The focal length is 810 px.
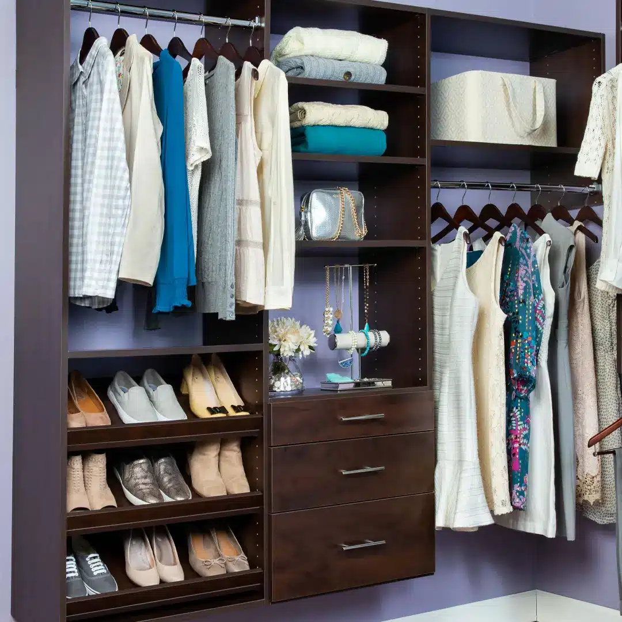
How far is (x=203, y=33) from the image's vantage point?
2.76 m

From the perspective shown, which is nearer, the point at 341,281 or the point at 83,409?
the point at 83,409

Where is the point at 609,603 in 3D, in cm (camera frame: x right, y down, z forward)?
(117, 115, 317)

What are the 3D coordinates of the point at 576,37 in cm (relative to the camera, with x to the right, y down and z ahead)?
(101, -104, 308)

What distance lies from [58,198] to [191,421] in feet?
2.35

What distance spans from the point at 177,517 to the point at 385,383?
0.82 metres

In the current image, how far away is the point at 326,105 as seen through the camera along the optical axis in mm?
2578

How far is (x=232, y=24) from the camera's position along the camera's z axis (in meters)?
2.47

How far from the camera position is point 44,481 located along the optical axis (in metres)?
2.24

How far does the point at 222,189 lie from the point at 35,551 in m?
1.17

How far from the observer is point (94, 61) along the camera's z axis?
214cm

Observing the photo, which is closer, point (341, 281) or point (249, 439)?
point (249, 439)

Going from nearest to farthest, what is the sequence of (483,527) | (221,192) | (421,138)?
(221,192), (421,138), (483,527)

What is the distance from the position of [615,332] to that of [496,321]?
1.76 ft

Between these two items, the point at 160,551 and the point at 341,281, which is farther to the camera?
the point at 341,281

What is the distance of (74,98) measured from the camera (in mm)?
2174

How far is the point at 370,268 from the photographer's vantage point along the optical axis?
3.01m

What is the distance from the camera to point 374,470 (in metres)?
2.53

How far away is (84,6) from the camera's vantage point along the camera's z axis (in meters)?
2.28

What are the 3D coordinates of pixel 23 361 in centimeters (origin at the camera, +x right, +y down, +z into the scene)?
(-87, 15, 246)

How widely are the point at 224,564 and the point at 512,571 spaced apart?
158cm

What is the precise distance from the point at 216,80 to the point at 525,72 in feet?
5.38

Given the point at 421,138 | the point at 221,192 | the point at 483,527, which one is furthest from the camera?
the point at 483,527
